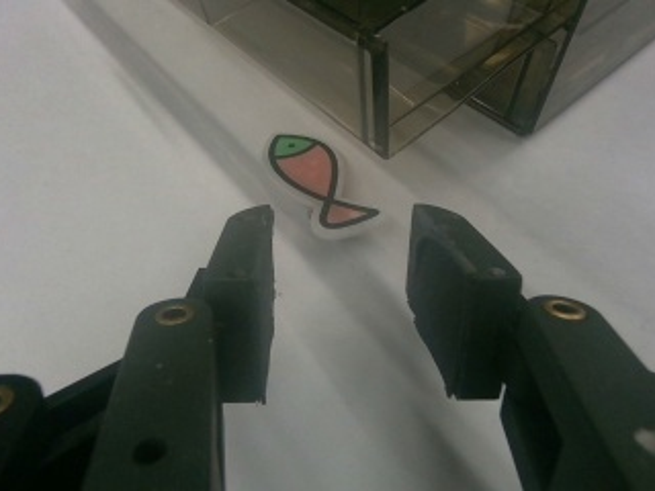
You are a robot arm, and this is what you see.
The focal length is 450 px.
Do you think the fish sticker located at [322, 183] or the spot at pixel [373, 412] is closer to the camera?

The spot at pixel [373, 412], by the look of it.

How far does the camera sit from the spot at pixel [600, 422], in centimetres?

Depth: 5.1 cm.

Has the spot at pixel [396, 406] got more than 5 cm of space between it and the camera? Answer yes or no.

Yes.

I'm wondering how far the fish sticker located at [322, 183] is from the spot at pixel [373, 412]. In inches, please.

It comes to 2.7 in.

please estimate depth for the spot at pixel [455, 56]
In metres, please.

Maybe 0.103 m.

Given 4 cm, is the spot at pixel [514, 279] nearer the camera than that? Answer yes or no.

No.

